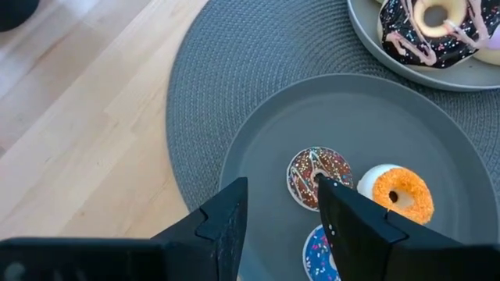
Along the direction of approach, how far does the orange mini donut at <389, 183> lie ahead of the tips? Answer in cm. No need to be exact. 6 centimeters
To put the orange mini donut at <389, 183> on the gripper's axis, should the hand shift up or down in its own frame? Down
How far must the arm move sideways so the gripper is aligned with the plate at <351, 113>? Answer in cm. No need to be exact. Right by 7 centimeters
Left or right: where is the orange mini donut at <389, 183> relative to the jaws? Right
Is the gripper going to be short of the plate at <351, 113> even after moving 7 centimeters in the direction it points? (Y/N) Y
